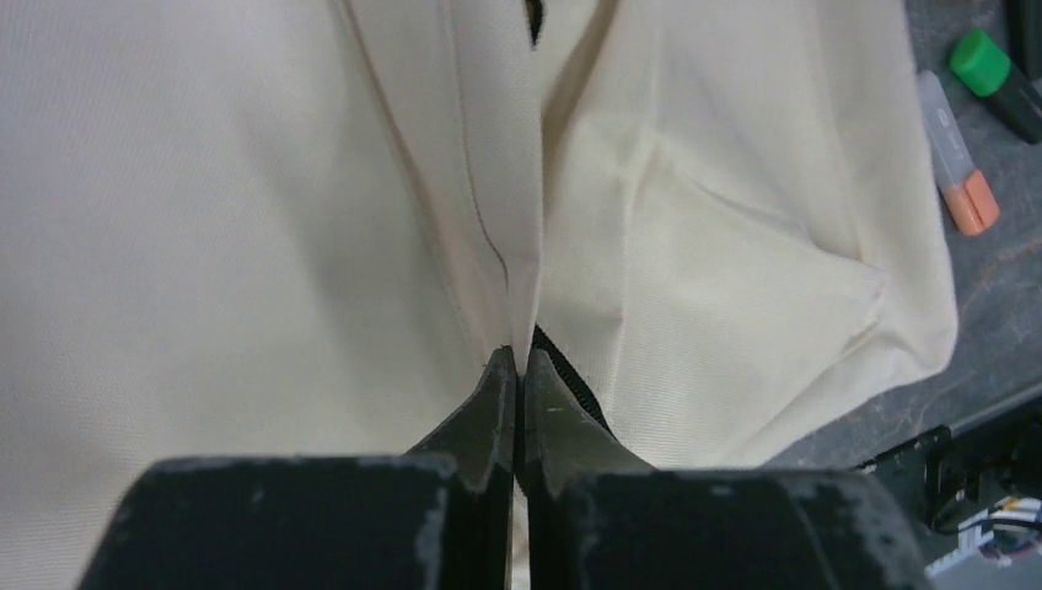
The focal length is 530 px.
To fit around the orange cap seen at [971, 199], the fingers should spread 2.7 centimetres.
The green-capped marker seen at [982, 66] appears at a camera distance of 31.7 centimetres.
